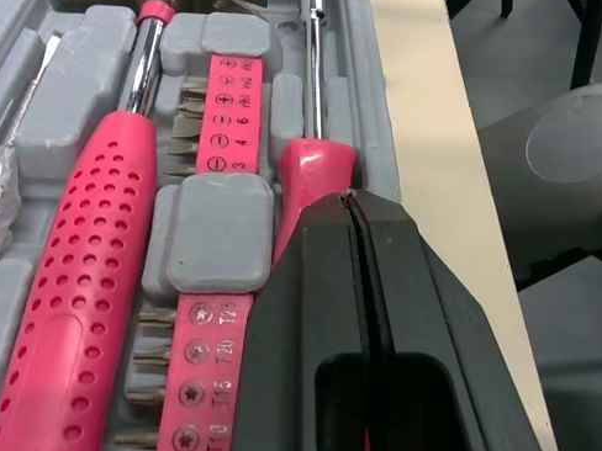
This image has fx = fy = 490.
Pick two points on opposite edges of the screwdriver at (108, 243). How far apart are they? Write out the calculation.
Real size: about 2.1 cm
Edges: (52, 225), (142, 254)
Apparent size = sqrt((142 - 52)^2 + (254 - 225)^2) = 95 px
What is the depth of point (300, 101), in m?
0.14
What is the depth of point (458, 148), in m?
0.16
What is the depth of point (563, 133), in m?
0.26
